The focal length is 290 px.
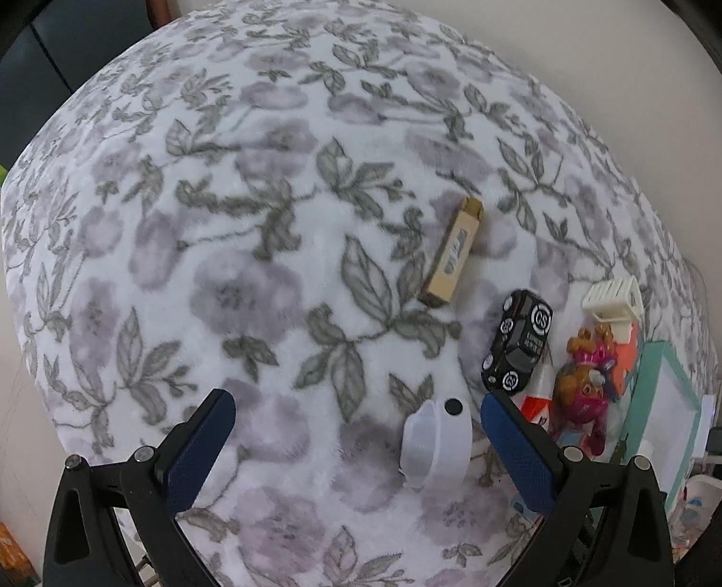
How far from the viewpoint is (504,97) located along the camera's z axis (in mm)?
254

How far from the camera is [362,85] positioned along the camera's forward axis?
0.229 meters

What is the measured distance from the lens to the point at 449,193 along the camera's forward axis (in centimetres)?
20.4

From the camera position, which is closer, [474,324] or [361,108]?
[474,324]

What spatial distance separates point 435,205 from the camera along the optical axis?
20.0cm

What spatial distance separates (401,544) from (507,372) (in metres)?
0.136

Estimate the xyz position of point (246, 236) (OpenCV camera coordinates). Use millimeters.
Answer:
(-75, -38, 179)

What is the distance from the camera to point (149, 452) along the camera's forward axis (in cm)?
5.9

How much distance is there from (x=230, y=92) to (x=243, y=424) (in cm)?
28.9

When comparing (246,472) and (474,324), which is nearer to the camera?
(246,472)

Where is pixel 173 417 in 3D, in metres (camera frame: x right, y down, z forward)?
(-0.120, 0.078, 0.146)

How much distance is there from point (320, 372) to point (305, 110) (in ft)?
0.695

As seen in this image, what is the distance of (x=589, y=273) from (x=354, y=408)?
0.232 meters

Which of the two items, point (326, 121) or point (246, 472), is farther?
point (326, 121)

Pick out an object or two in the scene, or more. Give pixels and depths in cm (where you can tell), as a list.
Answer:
- gold harmonica (452, 253): 17.2 cm
- cream toy chair (614, 300)
- black toy car (519, 348): 15.7 cm
- dark cabinet (35, 78)

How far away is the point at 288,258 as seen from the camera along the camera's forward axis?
0.586 ft

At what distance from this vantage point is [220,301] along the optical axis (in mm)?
167

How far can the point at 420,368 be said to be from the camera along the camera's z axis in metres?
0.172
